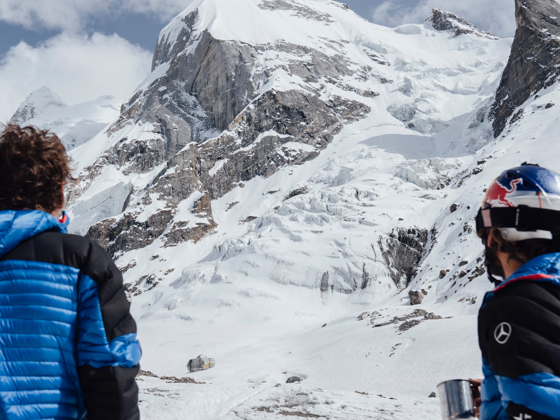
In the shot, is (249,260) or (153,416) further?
(249,260)

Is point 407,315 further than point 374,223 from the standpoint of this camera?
No

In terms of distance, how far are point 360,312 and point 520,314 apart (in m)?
36.4

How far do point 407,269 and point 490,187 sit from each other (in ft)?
147

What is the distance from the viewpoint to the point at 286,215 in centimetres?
5649

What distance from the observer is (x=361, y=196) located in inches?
2238

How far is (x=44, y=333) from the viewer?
180 cm

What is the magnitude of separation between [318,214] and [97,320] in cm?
5252

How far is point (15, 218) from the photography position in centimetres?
183

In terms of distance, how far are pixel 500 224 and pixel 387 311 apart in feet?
94.4

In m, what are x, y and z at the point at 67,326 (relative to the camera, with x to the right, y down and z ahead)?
(-0.83, 0.46, 1.84)

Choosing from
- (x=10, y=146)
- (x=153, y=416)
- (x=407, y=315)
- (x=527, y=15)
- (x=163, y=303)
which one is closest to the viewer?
(x=10, y=146)

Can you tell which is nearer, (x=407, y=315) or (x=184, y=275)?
(x=407, y=315)

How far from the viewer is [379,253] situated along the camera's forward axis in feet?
152

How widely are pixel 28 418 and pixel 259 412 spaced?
38.1 ft

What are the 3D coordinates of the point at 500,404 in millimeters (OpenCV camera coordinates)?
(855, 759, 1870)

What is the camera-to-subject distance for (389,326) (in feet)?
81.9

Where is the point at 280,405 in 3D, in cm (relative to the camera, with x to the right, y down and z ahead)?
(2, 539, 1311)

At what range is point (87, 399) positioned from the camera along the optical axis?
1814mm

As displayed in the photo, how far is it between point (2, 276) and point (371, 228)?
4856cm

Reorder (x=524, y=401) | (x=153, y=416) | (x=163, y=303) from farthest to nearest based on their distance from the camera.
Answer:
(x=163, y=303) → (x=153, y=416) → (x=524, y=401)

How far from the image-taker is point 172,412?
12602mm

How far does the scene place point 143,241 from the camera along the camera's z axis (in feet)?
254
